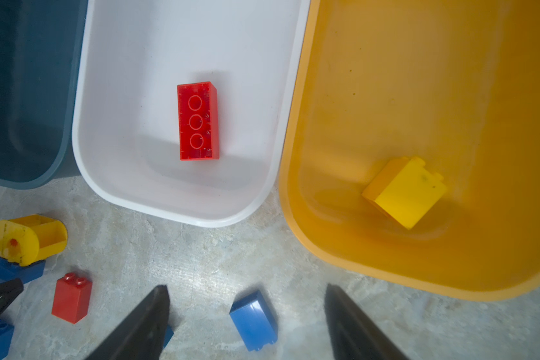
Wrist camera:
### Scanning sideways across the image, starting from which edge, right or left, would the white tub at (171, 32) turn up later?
right

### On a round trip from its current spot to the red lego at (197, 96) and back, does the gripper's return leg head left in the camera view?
no

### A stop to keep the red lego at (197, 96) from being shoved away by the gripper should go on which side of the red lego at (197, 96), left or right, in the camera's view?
left

